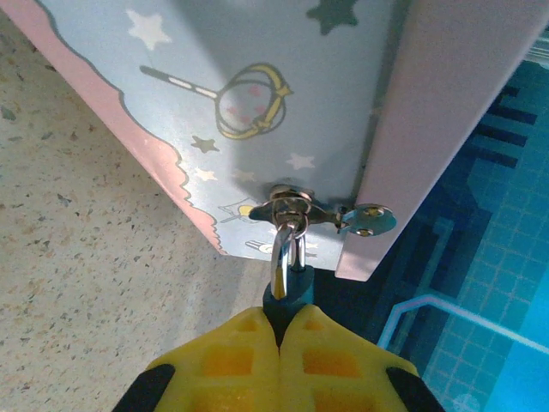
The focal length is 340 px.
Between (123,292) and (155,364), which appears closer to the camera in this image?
(155,364)

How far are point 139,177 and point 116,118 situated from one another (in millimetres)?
81

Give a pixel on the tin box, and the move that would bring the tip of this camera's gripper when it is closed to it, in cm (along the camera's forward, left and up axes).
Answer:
(257, 77), offset (-4.1, 0.4, 5.4)

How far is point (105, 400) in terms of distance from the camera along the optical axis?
19.1cm

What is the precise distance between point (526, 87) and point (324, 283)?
536 millimetres

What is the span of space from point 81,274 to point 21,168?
5.5 cm

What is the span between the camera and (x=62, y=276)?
5.03 inches

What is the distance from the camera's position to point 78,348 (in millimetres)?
152

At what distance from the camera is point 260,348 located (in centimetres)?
6.9

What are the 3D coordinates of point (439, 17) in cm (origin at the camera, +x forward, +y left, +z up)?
(3.8, -1.9, 2.1)

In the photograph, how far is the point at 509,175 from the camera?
24.29 inches

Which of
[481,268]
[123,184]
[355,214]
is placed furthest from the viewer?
[481,268]

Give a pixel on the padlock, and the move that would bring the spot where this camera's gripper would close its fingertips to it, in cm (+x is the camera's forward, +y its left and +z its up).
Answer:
[287, 287], offset (-0.5, -0.2, 1.3)

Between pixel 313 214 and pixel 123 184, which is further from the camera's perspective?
pixel 123 184

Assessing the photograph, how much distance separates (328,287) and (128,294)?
0.56m

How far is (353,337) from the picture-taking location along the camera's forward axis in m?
0.07

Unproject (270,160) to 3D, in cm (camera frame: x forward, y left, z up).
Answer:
(7.4, 0.1, 1.0)

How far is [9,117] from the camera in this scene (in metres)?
0.09

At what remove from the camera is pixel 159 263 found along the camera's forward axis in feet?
0.62
